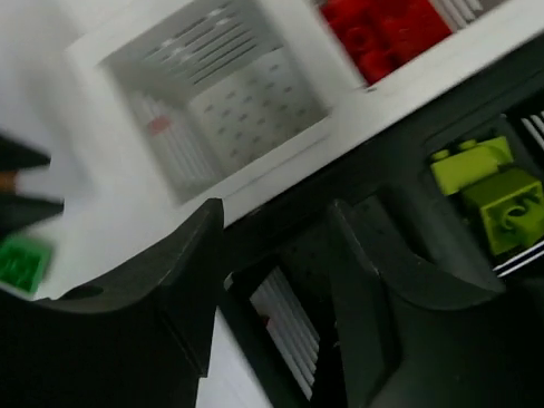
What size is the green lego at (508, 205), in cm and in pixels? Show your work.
True span ≈ 4.0 cm
Opposite edges: (492, 174), (530, 246)
Span in pixels = √((530 − 492)² + (246 − 174)²) = 81 px
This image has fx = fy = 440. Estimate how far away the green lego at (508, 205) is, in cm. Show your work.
Distance = focal length × true span ÷ span in pixels = 440 × 4.0 ÷ 81 = 21.7 cm
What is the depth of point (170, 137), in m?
0.225
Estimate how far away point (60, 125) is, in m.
0.335
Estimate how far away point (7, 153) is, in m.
0.256
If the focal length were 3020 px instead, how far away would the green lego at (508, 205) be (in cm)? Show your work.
Distance = focal length × true span ÷ span in pixels = 3020 × 4.0 ÷ 81 = 149.1 cm
